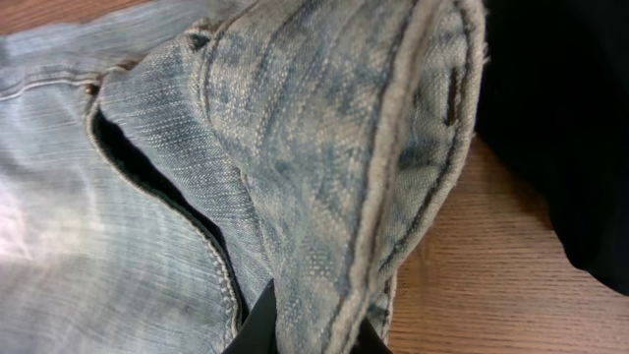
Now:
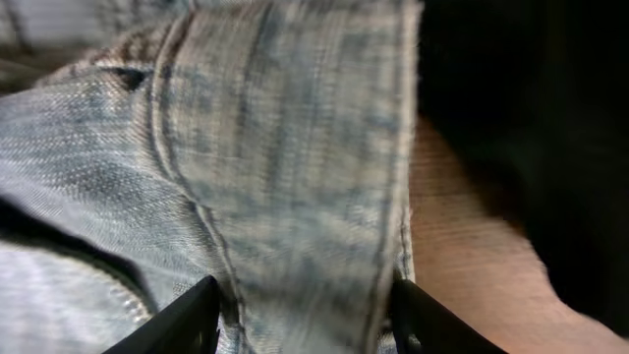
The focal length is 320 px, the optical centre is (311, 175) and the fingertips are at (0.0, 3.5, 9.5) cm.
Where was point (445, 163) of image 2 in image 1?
[493, 171]
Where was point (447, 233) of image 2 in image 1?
[492, 222]
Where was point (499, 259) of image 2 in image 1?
[531, 244]
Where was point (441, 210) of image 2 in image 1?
[489, 205]
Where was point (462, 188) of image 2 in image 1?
[504, 189]
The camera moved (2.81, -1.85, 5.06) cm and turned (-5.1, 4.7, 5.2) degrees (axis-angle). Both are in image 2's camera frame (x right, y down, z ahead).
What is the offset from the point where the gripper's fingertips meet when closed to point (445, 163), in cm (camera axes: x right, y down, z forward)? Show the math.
Match in image 1: (493, 171)
Lens distortion: small
Without the rotation = (493, 171) rotated by (5.1, -4.7, -5.2) degrees = (459, 128)
Disparity in y = 128 - 163 = -35 px
Pixels from centre = 128 - 175 = -47 px
Depth = (focal length * move down - pixels from centre * move ahead) / disparity = (320 * (-1.85) - (-47) * 5.06) / (-35) = (-592 - (-237.82)) / (-35) = -354.18 / (-35) = 10.1 cm
Right of the camera = (x - centre x) * depth / focal length = (445 - 311) * 10.1 / 320 = 4.2 cm
Down from the camera = (y - centre y) * depth / focal length = (163 - 175) * 10.1 / 320 = -0.4 cm
From the fingertips = (right, down, depth) - fingertips = (4.2, -0.4, 10.1) - (0.0, 3.5, 9.5) = (4.2, -3.9, 0.6) cm
Between the fingers? no
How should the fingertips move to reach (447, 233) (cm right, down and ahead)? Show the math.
Match in image 1: (492, 222)
Lens distortion: small
Without the rotation = (492, 222) rotated by (5.1, -4.7, -5.2) degrees = (460, 177)
Disparity in y = 177 - 233 = -56 px
Pixels from centre = 177 - 175 = 2 px
Depth = (focal length * move down - pixels from centre * move ahead) / disparity = (320 * (-1.85) - 2 * 5.06) / (-56) = (-592 - 10.12) / (-56) = -602.12 / (-56) = 10.8 cm
Right of the camera = (x - centre x) * depth / focal length = (447 - 311) * 10.8 / 320 = 4.6 cm
Down from the camera = (y - centre y) * depth / focal length = (233 - 175) * 10.8 / 320 = 2.0 cm
From the fingertips = (right, down, depth) - fingertips = (4.6, 2.0, 10.8) - (0.0, 3.5, 9.5) = (4.6, -1.5, 1.3) cm
Between the fingers? no
